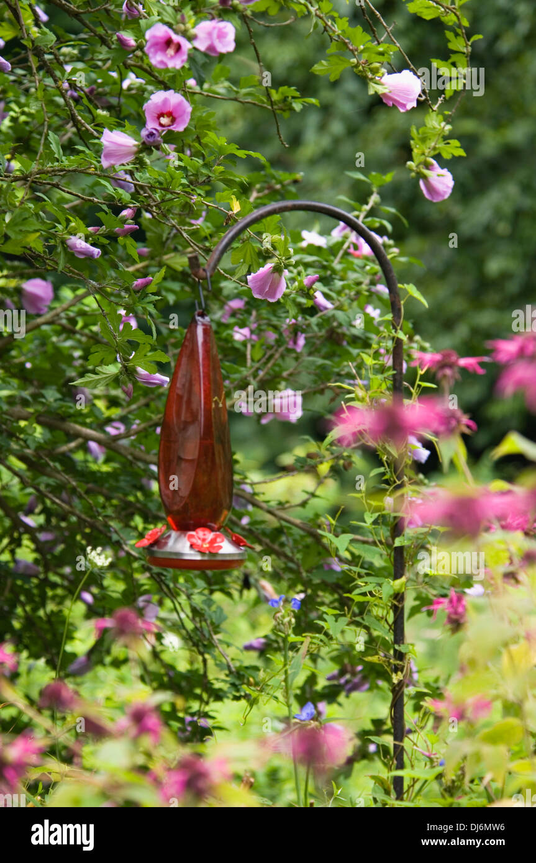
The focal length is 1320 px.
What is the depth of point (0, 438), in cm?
182.5
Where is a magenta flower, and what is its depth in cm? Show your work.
Pixel: (449, 364)
Opposite edges: (412, 362), (485, 369)
Apparent span = √((485 − 412)² + (369 − 362)²) = 73 px
True span ≈ 8.0 cm
Depth = focal length × true span / apparent span = 1320 × 8.0 / 73 = 144.7 cm
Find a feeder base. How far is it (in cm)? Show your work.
Pixel: (190, 557)
Opposite edges: (146, 550), (245, 559)
Apparent span = √((245 − 146)² + (559 − 550)²) = 99 px
True span ≈ 9.1 cm
Depth = focal length × true span / apparent span = 1320 × 9.1 / 99 = 121.3 cm
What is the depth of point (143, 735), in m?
0.961
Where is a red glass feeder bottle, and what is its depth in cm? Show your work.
Pixel: (197, 460)
Opposite edges: (194, 567), (199, 311)
Apparent span = √((199 − 194)² + (567 − 311)²) = 256 px
True span ≈ 23.7 cm
Depth = focal length × true span / apparent span = 1320 × 23.7 / 256 = 122.2 cm
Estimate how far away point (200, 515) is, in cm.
123.4
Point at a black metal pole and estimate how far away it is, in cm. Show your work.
Pixel: (398, 464)
Opposite edges: (312, 201), (402, 792)
Apparent span = √((402 − 312)² + (792 − 201)²) = 598 px
True span ≈ 67.7 cm
Depth = focal length × true span / apparent span = 1320 × 67.7 / 598 = 149.4 cm
